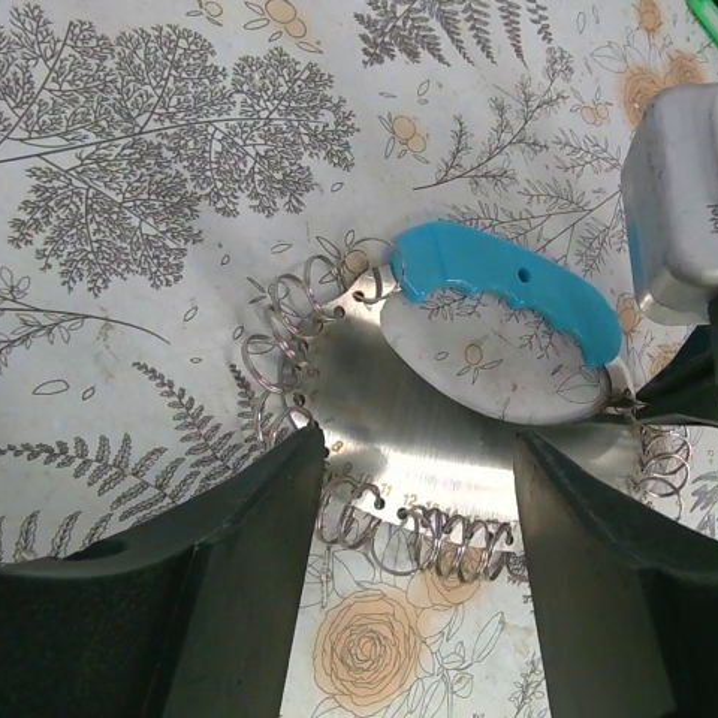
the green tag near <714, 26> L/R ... right
